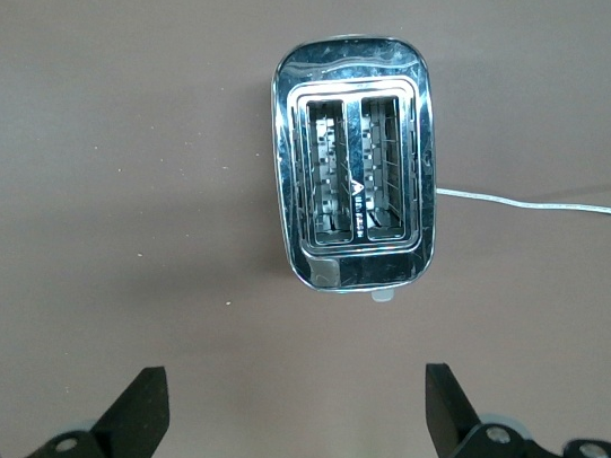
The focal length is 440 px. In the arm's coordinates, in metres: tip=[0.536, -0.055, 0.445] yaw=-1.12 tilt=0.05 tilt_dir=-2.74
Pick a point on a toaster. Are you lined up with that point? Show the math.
Toaster: pixel (356, 161)
Where the gripper would land: (312, 228)
Offset right in the picture ≈ 0.043 m
Offset up in the picture ≈ 0.065 m
Picture right, in the arm's axes = (cos(yaw), sin(yaw)) = (cos(-1.12), sin(-1.12)) = (0.436, -0.900)
Picture up, in the arm's axes = (-sin(yaw), cos(yaw)) = (0.900, 0.436)
Move = offset right · picture right + offset up · picture up = 0.043 · (0.436, -0.900) + 0.065 · (0.900, 0.436) = (0.077, -0.010) m
New position = tip + move = (0.536, -0.055) + (0.077, -0.010) = (0.613, -0.065) m
Distance to move = √(0.077² + (-0.010)²) = 0.078 m
Lined up (within 0.02 m)? 0.078 ≥ 0.02, so no
